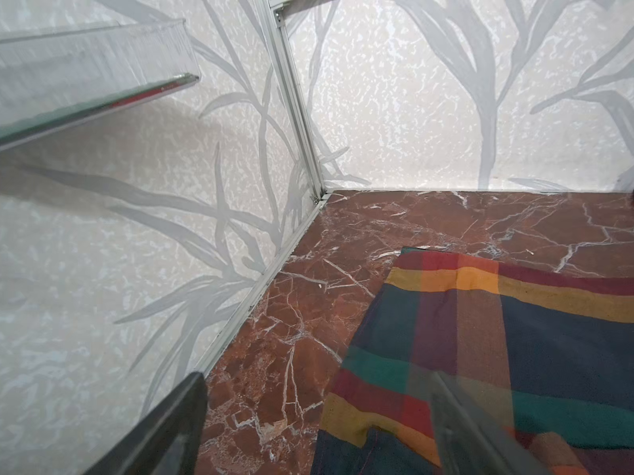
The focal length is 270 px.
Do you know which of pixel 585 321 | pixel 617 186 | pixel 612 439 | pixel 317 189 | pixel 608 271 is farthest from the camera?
pixel 317 189

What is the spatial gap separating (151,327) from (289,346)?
0.209 metres

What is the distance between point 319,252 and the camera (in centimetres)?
52.9

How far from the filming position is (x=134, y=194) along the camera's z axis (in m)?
0.366

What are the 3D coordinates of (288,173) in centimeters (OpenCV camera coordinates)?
(-7.0, -14.6, 65.1)

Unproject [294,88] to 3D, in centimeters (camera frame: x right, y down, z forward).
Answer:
(-5.0, -31.1, 59.2)

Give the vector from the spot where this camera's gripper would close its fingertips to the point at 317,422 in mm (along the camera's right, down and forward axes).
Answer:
(2, 148, 213)

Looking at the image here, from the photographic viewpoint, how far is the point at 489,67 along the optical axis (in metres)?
0.447

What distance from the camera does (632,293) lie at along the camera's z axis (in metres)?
0.312

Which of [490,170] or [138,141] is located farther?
[490,170]

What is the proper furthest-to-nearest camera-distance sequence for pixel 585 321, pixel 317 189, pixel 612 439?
1. pixel 317 189
2. pixel 585 321
3. pixel 612 439

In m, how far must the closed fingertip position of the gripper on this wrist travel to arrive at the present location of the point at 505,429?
0.277

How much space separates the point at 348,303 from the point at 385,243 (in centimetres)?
14.1

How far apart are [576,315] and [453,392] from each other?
35.6cm

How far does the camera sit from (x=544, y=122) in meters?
0.458

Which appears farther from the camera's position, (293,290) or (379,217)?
(379,217)

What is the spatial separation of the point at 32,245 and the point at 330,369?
1.193 ft

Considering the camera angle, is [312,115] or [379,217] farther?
[312,115]

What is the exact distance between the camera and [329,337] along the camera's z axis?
1.264ft

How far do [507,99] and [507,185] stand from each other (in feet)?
0.516

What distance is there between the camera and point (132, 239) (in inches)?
14.57

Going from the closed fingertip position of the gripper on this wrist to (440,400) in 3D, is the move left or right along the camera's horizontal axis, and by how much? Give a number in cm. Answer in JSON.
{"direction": "right", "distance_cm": 4.0}

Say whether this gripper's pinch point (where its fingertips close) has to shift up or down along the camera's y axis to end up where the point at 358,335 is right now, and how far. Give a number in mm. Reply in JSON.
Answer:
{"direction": "down", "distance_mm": 74}

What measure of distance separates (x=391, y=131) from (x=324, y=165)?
195 millimetres

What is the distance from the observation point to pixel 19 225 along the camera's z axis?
0.909ft

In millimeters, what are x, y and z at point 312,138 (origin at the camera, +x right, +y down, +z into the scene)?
(-11, -233, 671)

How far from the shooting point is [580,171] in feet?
1.559
